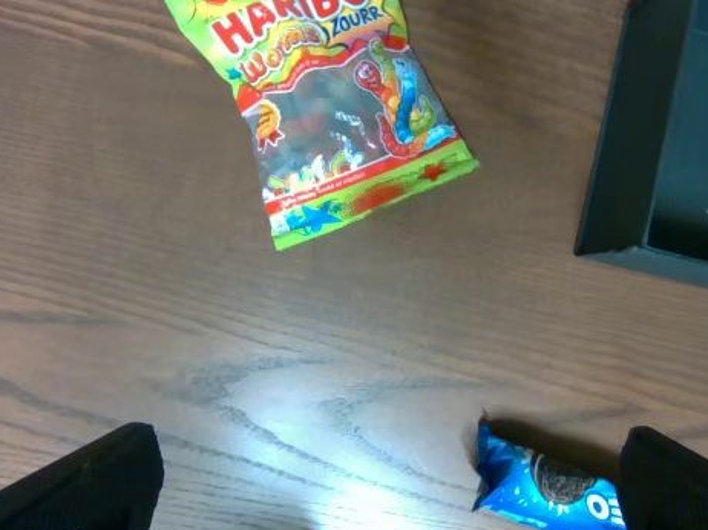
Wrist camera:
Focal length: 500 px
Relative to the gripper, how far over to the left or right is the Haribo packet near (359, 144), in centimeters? Left by 1.6 cm.
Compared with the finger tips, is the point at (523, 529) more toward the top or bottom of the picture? Bottom.
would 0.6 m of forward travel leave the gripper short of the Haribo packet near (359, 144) Nope.
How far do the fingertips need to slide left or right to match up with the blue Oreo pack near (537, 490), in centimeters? Right by 9.3 cm.
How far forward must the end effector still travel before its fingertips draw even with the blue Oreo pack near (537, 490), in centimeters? 14.2 cm.
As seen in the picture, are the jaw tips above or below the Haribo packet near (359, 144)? Below.
